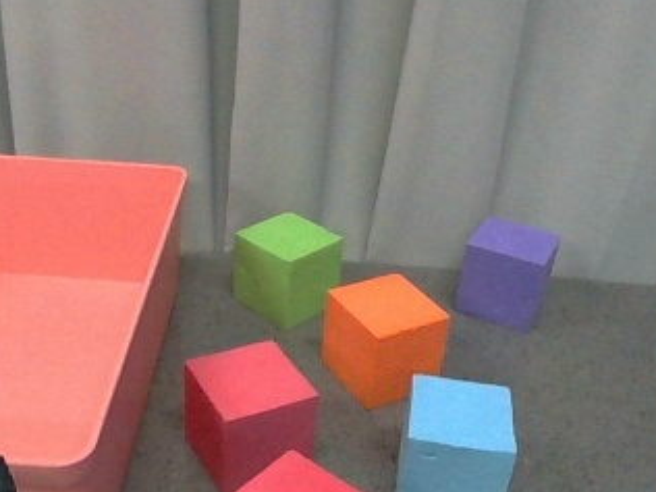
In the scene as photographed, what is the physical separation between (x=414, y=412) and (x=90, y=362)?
24.5cm

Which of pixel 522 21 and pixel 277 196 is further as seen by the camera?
pixel 277 196

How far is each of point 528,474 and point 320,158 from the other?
0.313m

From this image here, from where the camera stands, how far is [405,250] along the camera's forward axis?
0.738 metres

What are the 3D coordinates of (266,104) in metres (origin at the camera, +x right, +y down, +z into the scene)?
(-0.049, -0.109, 0.665)

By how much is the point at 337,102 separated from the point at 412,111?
0.063 meters

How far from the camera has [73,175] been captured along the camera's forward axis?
62.5 centimetres

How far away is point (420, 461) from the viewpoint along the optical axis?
44.4cm

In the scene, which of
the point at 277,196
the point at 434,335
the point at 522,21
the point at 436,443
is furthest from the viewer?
the point at 277,196

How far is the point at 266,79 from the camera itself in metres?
0.654

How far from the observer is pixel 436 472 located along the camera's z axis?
446 millimetres

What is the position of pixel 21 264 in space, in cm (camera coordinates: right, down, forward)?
(-24.8, 1.5, 66.1)

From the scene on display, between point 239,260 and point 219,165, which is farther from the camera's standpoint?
point 219,165

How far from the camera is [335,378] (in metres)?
0.581

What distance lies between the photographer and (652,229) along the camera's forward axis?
72.5 centimetres

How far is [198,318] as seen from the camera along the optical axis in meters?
0.643

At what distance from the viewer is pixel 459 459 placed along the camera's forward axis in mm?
440

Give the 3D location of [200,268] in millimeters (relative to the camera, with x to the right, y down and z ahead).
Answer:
(-110, 20, 711)

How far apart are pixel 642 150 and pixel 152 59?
393mm

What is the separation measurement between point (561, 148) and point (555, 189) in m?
0.036

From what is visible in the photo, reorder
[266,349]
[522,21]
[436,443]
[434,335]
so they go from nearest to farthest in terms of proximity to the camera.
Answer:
[436,443] < [266,349] < [434,335] < [522,21]

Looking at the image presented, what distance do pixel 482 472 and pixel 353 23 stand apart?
371 millimetres

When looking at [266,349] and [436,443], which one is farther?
[266,349]
